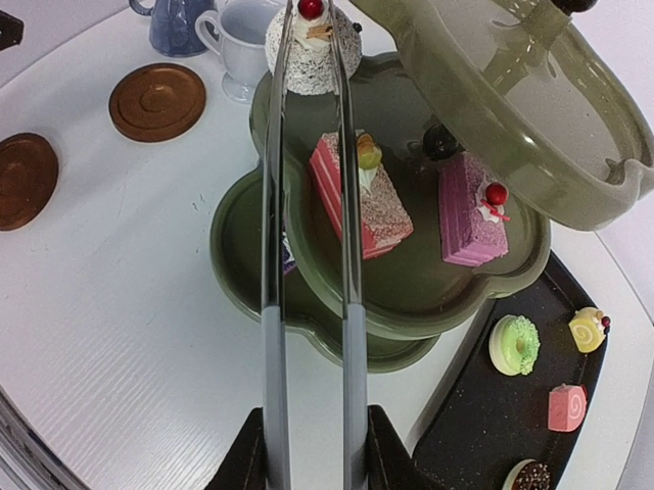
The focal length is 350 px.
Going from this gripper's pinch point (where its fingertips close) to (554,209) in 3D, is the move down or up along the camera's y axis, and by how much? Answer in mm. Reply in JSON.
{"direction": "up", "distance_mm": 63}

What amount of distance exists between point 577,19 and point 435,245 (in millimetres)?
428

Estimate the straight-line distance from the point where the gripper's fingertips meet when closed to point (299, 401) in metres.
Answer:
0.22

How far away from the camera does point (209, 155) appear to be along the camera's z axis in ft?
1.12

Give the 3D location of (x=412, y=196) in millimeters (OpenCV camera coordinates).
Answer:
(60, -32, 222)

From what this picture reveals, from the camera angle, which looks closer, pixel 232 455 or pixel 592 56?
pixel 232 455

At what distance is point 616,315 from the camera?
0.46 metres

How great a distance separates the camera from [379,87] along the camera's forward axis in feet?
0.85

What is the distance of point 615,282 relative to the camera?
483 millimetres

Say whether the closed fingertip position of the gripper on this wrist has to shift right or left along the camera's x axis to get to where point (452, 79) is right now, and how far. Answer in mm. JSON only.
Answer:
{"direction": "right", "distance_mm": 38}

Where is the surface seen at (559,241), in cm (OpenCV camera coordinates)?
(37.1, -0.7, 45.7)

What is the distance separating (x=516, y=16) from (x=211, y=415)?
377 millimetres

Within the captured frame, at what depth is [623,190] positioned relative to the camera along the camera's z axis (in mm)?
88

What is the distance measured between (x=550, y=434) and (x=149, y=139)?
599 mm

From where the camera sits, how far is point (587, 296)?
410mm

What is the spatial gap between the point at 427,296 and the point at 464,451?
9.56 inches

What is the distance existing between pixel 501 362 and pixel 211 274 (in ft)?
1.04

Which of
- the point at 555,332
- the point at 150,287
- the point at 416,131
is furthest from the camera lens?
the point at 555,332

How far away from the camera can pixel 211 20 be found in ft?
0.97

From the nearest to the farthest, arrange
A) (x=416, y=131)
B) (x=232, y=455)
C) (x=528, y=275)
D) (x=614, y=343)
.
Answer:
(x=232, y=455) < (x=528, y=275) < (x=416, y=131) < (x=614, y=343)

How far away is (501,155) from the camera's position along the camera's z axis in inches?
3.38

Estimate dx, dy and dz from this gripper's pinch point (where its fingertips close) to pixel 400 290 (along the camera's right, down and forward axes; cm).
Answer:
(4.6, -2.7, 10.1)

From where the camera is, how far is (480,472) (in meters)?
0.31

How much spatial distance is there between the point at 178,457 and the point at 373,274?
230 millimetres

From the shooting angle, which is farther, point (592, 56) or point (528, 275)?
point (528, 275)

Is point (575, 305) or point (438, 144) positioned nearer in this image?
point (438, 144)

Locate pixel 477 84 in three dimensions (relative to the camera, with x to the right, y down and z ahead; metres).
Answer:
(0.043, -0.044, 0.082)
